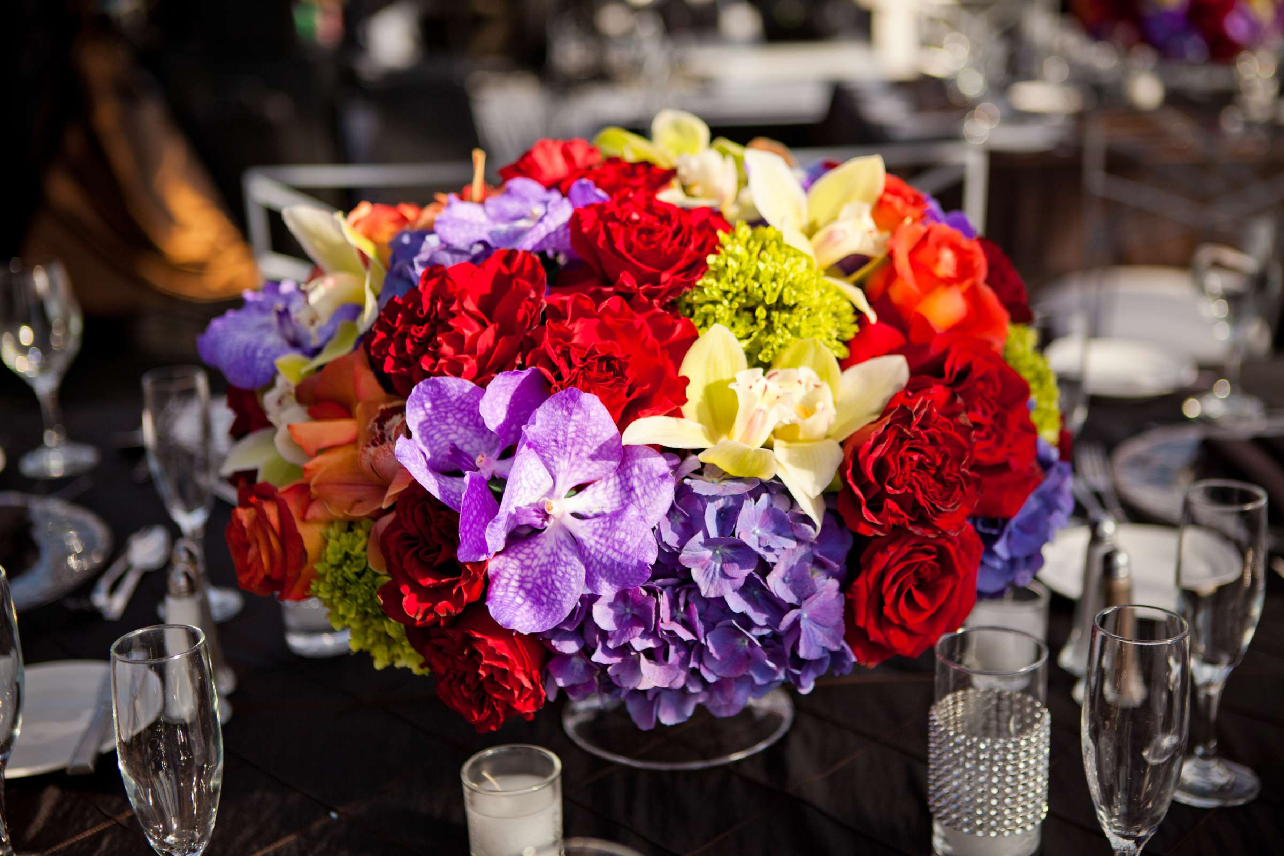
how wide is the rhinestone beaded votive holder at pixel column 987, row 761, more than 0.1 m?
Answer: no
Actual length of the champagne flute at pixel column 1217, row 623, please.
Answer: approx. 0.21 m
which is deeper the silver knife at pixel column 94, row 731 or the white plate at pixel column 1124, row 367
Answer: the white plate
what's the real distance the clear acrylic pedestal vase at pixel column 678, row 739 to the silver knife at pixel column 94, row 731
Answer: approx. 0.38 m
